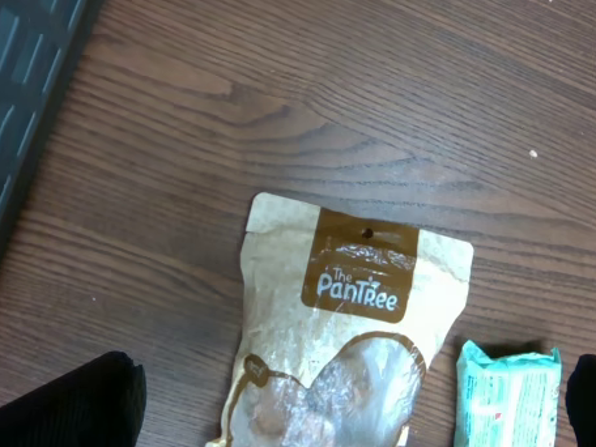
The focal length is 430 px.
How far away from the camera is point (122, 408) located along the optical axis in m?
0.092

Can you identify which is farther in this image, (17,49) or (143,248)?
(143,248)

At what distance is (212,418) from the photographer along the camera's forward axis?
0.987 feet

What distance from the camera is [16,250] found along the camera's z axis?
291 mm

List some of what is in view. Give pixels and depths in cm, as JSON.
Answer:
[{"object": "tan snack pouch", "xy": [348, 318], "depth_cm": 26.5}]

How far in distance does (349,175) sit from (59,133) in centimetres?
18.9

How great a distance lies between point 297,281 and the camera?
26.6cm

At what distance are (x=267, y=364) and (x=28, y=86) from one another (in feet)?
0.664

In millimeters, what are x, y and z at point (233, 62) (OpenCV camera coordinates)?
(-42, -107, 288)

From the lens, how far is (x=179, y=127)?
0.289m

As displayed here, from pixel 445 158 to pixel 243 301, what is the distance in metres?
0.172

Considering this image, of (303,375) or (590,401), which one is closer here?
(590,401)

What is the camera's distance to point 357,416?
272mm

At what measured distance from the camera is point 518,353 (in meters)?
0.302

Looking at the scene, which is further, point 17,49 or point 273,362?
point 273,362

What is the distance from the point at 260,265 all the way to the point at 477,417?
181 mm

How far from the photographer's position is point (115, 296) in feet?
0.966

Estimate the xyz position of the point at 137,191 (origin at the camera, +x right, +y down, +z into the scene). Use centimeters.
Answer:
(-10.4, -2.1, 29.1)
